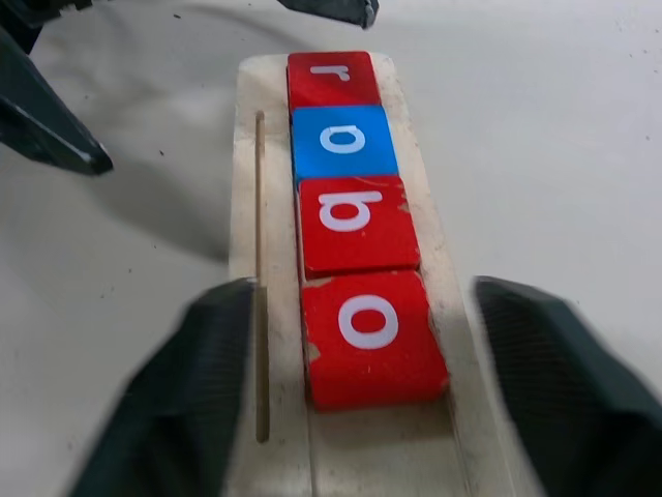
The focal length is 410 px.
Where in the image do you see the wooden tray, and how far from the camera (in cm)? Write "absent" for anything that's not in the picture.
(248,218), 12 cm
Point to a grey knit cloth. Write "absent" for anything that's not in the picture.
absent
